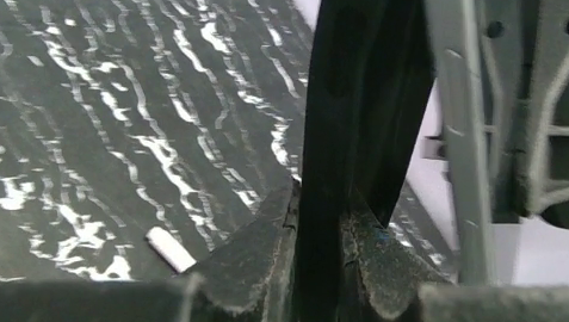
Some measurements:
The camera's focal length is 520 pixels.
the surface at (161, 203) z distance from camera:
427 millimeters
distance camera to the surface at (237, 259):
89 millimeters
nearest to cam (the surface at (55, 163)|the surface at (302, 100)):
the surface at (55, 163)
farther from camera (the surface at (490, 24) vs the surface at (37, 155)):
the surface at (37, 155)
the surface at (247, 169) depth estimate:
520 millimeters
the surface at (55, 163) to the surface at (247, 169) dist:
191 millimeters
